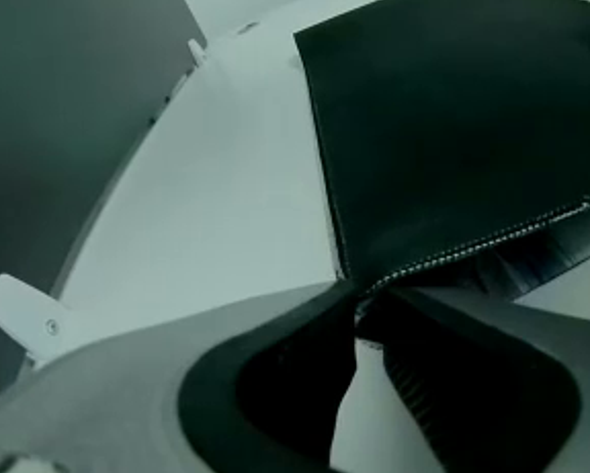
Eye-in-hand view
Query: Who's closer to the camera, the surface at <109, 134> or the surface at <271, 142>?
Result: The surface at <271, 142>
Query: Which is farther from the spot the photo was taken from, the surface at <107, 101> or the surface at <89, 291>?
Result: The surface at <107, 101>
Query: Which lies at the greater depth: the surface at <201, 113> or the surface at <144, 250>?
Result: The surface at <201, 113>
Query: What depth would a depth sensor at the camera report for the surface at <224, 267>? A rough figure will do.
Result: 18 centimeters
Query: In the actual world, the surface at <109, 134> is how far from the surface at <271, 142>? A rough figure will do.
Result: 23 centimeters
